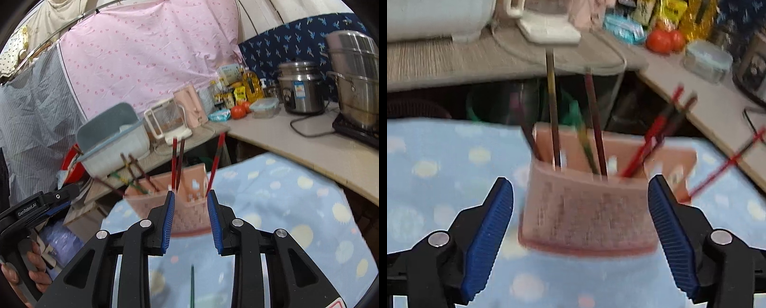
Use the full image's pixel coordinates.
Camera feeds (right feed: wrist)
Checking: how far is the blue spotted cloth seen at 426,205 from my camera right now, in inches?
I'd say 13.6 in.
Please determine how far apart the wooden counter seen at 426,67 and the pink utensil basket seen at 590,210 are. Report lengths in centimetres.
I get 40.0 cm.
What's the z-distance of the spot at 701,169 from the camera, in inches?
Estimated at 21.2 in.
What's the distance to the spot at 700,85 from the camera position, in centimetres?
Around 75.4 cm.
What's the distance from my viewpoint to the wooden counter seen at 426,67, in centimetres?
Approximately 47.2 cm.
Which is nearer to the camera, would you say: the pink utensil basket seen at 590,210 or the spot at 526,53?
The closer one is the pink utensil basket seen at 590,210.
